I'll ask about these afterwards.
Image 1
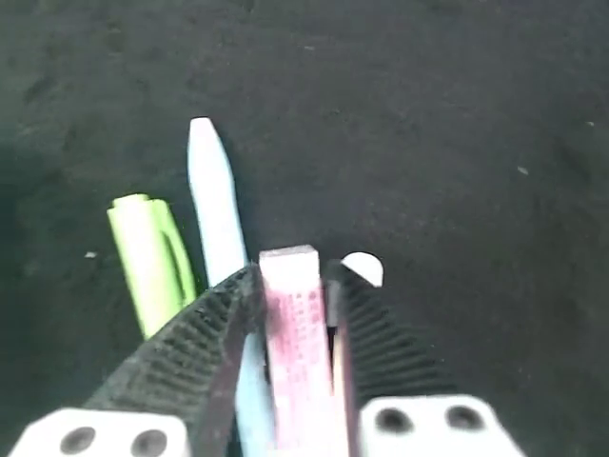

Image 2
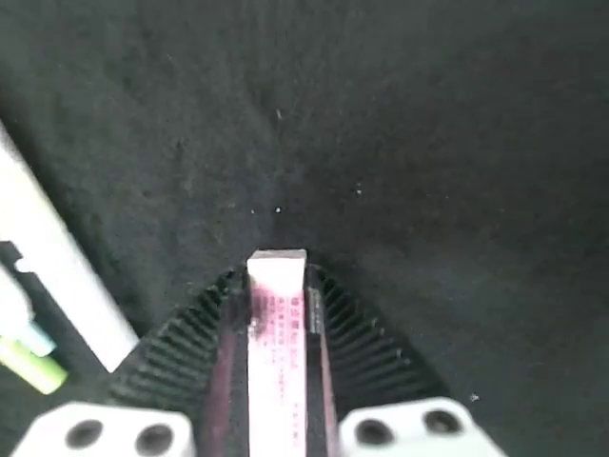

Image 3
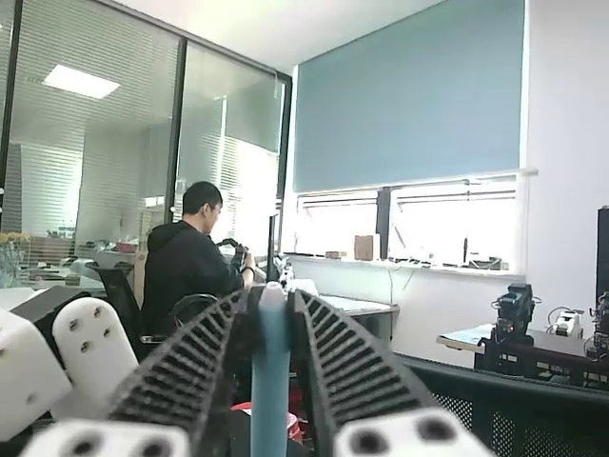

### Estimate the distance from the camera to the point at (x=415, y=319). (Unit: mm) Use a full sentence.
The range from the camera to the point at (x=415, y=319) is 2703 mm.

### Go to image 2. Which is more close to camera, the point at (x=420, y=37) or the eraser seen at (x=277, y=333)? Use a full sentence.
Of the eraser seen at (x=277, y=333) and the point at (x=420, y=37), the one nearer the lens is the point at (x=420, y=37).

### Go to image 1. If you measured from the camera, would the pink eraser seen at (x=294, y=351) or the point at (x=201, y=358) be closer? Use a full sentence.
Of the pink eraser seen at (x=294, y=351) and the point at (x=201, y=358), the shallower in depth is the point at (x=201, y=358).

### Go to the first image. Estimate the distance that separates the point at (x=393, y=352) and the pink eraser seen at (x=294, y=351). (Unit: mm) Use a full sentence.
Going straight from the point at (x=393, y=352) to the pink eraser seen at (x=294, y=351) covers 38 mm.

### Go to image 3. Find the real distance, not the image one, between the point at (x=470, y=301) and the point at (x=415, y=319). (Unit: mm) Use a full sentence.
The straight-line distance between the point at (x=470, y=301) and the point at (x=415, y=319) is 375 mm.

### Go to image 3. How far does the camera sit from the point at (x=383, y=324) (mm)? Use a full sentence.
The distance between the lens and the point at (x=383, y=324) is 2821 mm.

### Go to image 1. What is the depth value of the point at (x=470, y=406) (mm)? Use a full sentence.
The range from the camera to the point at (x=470, y=406) is 78 mm.

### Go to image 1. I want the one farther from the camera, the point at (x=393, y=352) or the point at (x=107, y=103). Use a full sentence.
Checking the point at (x=393, y=352) against the point at (x=107, y=103), the farther from the camera turns out to be the point at (x=107, y=103).

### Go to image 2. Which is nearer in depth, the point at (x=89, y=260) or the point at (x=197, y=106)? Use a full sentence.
Of the point at (x=89, y=260) and the point at (x=197, y=106), the camera is closer to the point at (x=197, y=106).

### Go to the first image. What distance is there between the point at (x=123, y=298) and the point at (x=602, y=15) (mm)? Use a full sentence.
The distance from the point at (x=123, y=298) to the point at (x=602, y=15) is 165 mm.

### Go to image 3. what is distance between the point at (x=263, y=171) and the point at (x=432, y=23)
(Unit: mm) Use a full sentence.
Between the point at (x=263, y=171) and the point at (x=432, y=23), the distance is 1617 mm.

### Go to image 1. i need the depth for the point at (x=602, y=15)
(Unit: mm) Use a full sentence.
From where the picture was taken, the point at (x=602, y=15) is about 124 mm away.

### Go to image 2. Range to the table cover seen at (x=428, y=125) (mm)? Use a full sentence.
From where the picture was taken, the table cover seen at (x=428, y=125) is about 110 mm away.

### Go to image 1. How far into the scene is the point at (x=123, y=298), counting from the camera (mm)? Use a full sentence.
The camera is separated from the point at (x=123, y=298) by 132 mm.

